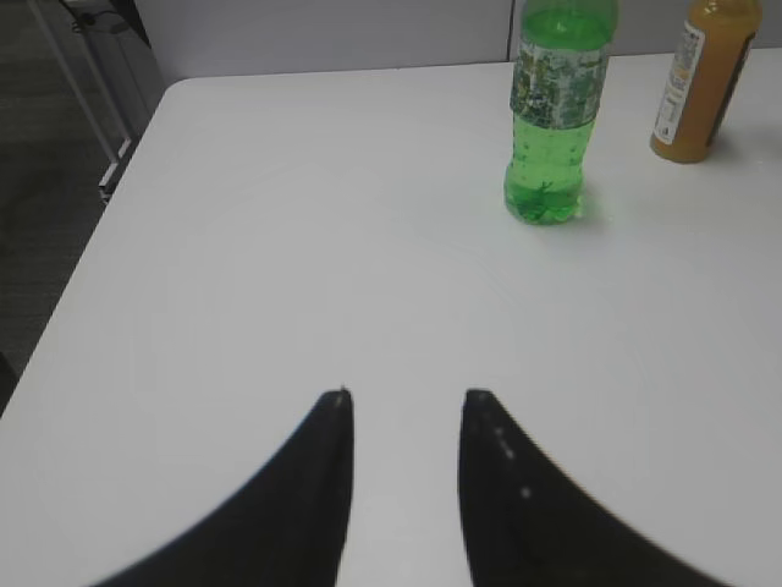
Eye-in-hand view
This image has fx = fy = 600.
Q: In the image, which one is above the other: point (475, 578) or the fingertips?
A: The fingertips appear above point (475, 578) in the image.
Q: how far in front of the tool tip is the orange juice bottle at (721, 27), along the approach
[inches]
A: 14.4 inches or so.
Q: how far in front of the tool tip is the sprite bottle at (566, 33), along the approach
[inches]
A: 11.4 inches or so.
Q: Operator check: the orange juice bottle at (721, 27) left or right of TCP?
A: Should be right.
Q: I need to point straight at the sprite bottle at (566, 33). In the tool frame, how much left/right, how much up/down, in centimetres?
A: Move the gripper 9.9 centimetres right and 8.2 centimetres up.
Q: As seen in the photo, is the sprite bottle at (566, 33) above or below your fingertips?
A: The sprite bottle at (566, 33) appears above the fingertips in the photo.
